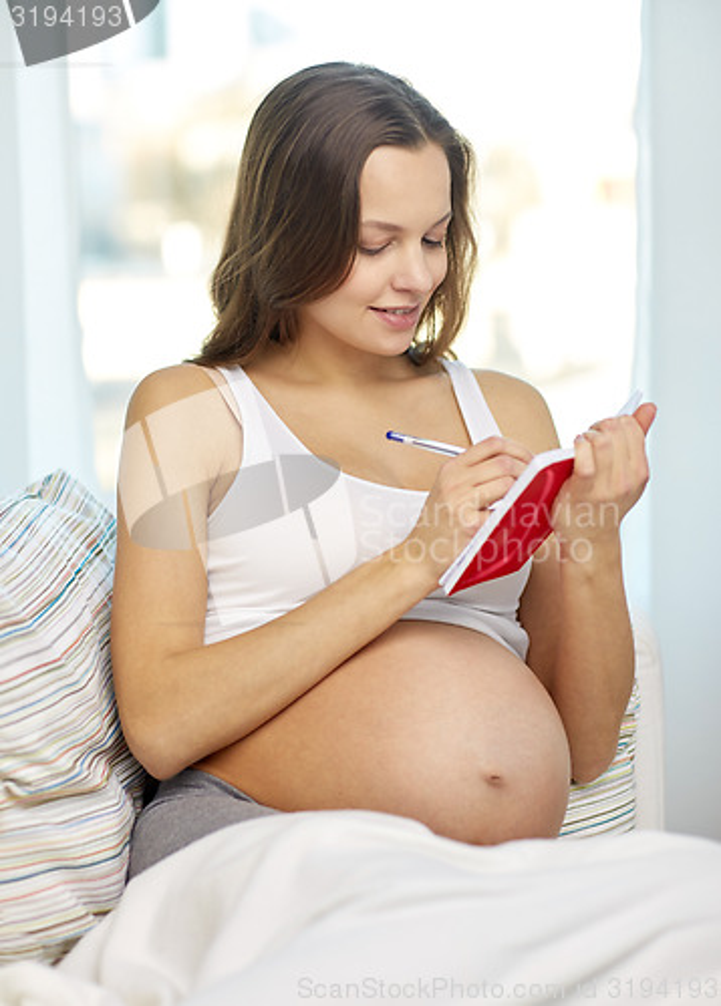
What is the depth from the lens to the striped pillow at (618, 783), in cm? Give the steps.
Edge pixels: (635, 681), (631, 830)
Actual span across the line of sight ≈ 12.2 cm
Span in the image = √((635 − 631)² + (830 − 681)²) = 149 px
Focal length ≈ 2380 px
Distance = focal length × actual span ÷ span in the image = 2380 × 12.2 ÷ 149 = 194.9 cm
